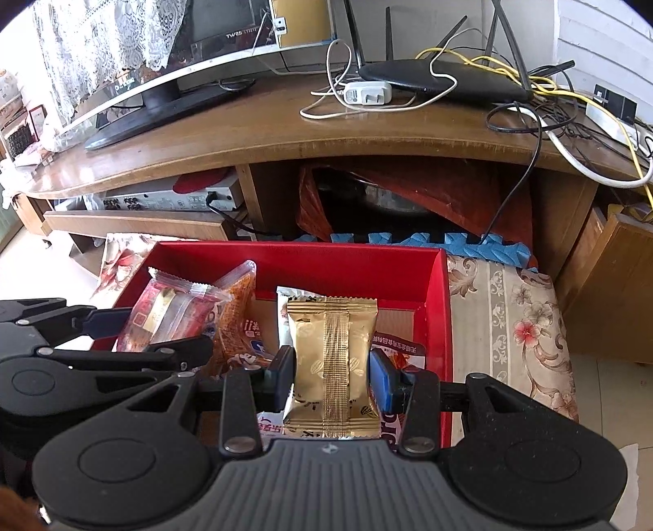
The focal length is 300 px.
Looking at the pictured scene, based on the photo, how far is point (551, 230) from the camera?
348 millimetres

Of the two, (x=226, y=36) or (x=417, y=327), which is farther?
(x=226, y=36)

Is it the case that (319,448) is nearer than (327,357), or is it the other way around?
(319,448)

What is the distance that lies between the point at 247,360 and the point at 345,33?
541mm

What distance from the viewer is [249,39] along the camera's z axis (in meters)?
0.345

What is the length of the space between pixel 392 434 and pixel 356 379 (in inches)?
2.52

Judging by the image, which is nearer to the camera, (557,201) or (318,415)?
(318,415)

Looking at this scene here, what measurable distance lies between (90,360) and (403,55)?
63.2 centimetres

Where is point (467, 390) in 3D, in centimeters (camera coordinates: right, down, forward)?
(4.2, 3.2, 8.1)

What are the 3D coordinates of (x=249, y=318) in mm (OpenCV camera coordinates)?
(-74, 32, 273)

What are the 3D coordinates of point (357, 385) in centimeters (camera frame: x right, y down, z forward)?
(1.3, 4.6, 13.3)

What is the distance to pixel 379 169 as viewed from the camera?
344mm

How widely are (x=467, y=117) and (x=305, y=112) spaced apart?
0.600ft

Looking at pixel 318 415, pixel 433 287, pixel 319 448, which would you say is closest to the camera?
pixel 319 448

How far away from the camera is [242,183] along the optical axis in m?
0.334

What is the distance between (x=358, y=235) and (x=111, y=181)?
0.339m

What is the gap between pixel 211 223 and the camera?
1.053 feet

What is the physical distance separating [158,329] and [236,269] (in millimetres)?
118

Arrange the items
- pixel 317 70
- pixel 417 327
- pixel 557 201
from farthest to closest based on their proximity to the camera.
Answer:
pixel 317 70 → pixel 557 201 → pixel 417 327

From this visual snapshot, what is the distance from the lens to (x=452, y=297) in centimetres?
27.0

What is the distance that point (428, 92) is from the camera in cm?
29.1

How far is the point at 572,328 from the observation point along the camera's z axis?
29.9cm

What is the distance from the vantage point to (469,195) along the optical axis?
335 millimetres
